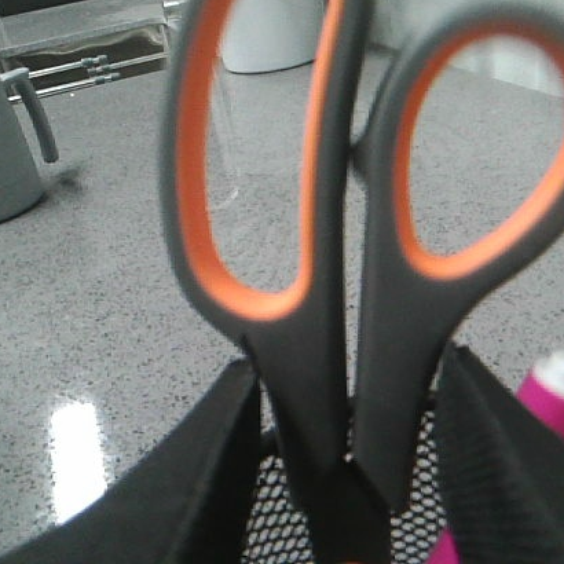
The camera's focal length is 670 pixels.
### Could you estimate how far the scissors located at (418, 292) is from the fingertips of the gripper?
1.1 in.

